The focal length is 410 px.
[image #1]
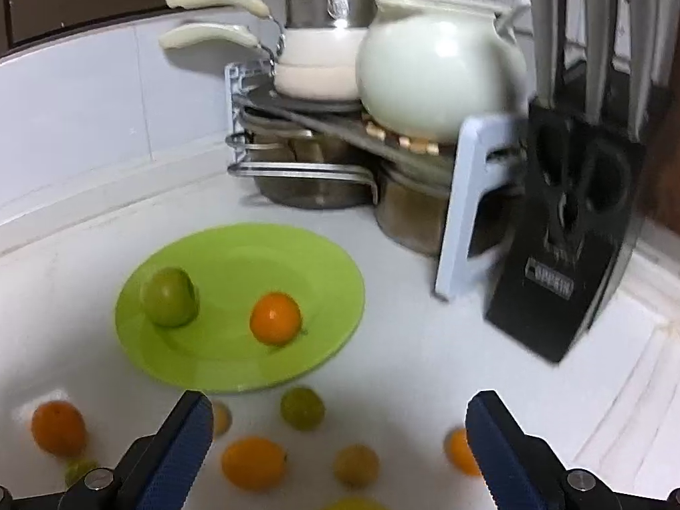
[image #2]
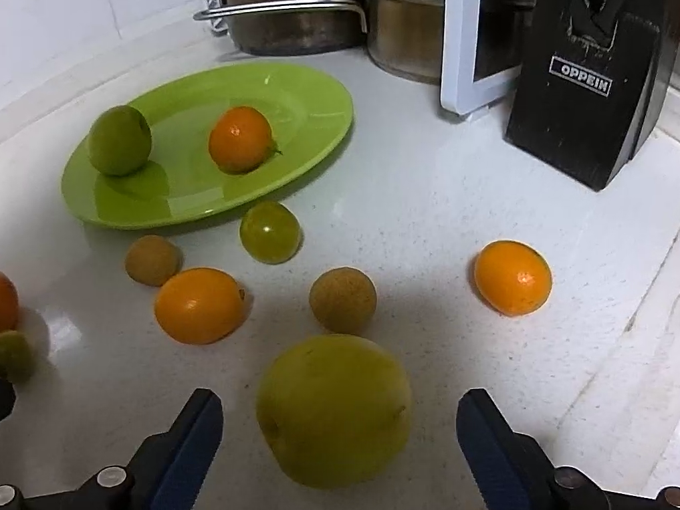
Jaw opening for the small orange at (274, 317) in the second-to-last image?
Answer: Probably around 40 millimetres.
